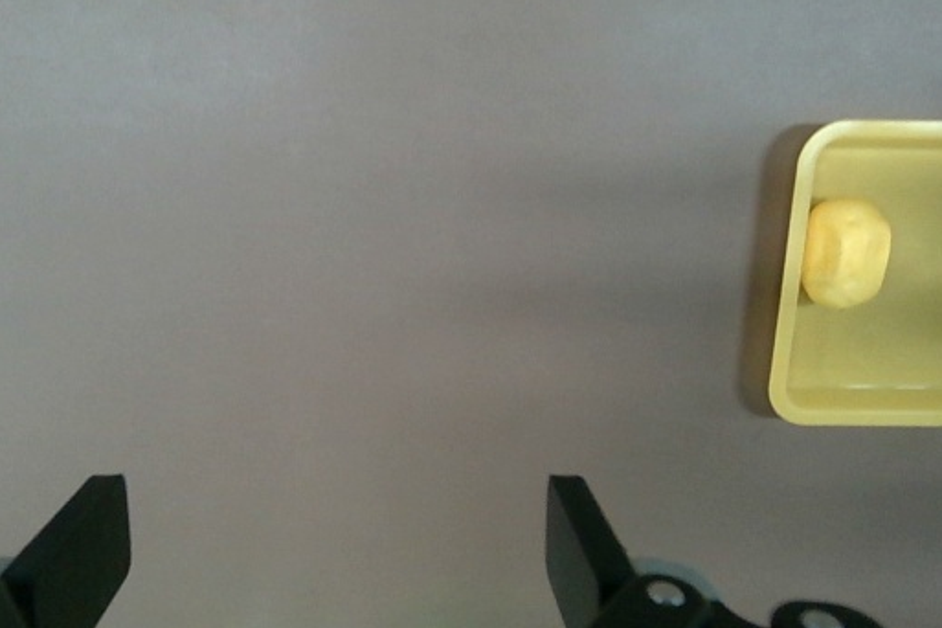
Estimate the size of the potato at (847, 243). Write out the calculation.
True size ~ 8.9 cm
Endpoints: (839, 309), (854, 198)
Apparent size = sqrt((854 - 839)**2 + (309 - 198)**2) = 112 px
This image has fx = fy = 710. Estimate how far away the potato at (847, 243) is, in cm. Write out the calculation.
Depth = focal length * true size / apparent size = 710 * 8.9 / 112 = 56.4 cm
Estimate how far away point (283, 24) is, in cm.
55.3
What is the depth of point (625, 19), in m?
0.549
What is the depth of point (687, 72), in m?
0.557
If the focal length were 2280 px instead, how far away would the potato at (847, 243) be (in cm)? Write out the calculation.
Depth = focal length * true size / apparent size = 2280 * 8.9 / 112 = 181.2 cm
